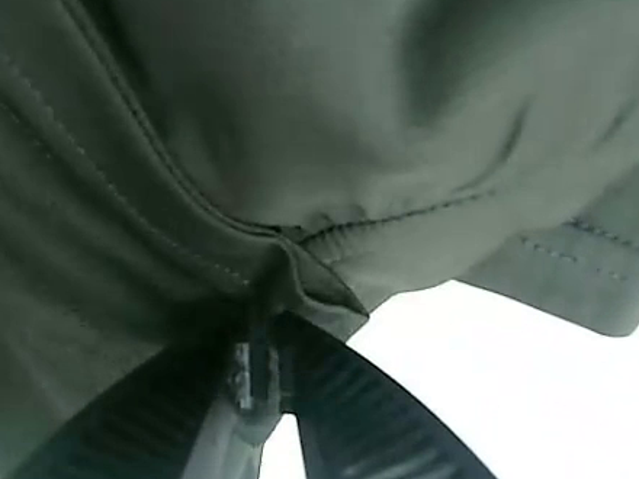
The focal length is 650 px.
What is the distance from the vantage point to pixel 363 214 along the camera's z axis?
0.374 feet

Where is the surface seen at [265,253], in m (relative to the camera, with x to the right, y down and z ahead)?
(-0.010, 0.002, 0.116)

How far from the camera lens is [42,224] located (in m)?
0.114

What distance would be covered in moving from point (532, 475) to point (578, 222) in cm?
7.3

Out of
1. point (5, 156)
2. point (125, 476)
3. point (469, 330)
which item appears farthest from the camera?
point (469, 330)

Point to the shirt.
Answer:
(262, 76)

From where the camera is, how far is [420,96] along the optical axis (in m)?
0.098

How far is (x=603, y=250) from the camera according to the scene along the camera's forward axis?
0.120 meters

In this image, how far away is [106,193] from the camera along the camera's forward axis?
0.364 feet

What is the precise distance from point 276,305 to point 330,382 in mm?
21

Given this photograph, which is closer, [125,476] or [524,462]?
[125,476]

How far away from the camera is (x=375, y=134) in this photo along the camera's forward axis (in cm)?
10.0

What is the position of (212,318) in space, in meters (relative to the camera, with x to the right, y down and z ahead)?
(-0.020, 0.015, 0.124)

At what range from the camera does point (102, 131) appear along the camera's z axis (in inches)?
4.08

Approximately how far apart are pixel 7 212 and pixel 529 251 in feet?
0.309

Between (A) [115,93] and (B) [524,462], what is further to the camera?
(B) [524,462]

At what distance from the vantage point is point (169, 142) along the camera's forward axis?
10.7cm
